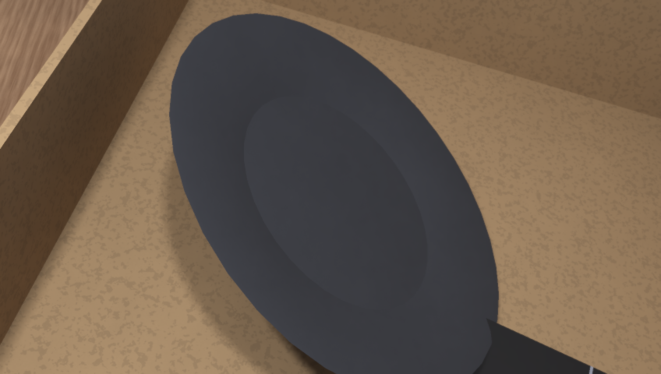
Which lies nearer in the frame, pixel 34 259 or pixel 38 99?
pixel 38 99

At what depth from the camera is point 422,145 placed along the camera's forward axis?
0.50 meters

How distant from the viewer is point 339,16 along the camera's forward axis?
60.5 cm

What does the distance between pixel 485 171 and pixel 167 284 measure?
0.23 m

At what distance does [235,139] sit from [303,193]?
1.86 inches

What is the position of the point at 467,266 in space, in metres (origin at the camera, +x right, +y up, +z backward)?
(0.081, -0.048, -0.463)

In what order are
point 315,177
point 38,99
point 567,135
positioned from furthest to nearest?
point 567,135 → point 315,177 → point 38,99

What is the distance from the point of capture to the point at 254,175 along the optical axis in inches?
15.25

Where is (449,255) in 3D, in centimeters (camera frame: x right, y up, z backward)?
(7.1, -4.1, -46.1)

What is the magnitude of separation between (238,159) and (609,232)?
0.28 metres

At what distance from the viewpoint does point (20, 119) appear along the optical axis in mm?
323

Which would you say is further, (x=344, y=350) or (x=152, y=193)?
(x=152, y=193)

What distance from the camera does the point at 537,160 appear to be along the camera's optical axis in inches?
21.87

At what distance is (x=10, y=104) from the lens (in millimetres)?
486

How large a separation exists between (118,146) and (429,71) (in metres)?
0.25

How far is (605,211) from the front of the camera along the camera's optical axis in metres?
0.54

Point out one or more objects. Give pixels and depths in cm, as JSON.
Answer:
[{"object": "plate", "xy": [332, 200], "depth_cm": 42.0}]

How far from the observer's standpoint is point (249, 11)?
595 mm
